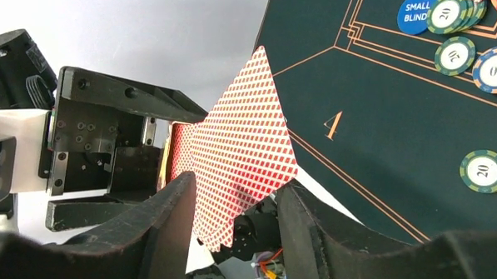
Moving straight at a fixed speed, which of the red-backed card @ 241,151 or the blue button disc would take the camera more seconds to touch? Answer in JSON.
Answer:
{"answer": "the blue button disc"}
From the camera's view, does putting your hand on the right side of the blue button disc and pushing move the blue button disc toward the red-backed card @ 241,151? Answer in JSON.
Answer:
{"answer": "yes"}
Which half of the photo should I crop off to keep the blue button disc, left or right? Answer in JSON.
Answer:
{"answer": "left"}
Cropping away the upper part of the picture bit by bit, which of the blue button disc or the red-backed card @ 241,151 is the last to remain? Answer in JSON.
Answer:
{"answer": "the red-backed card"}
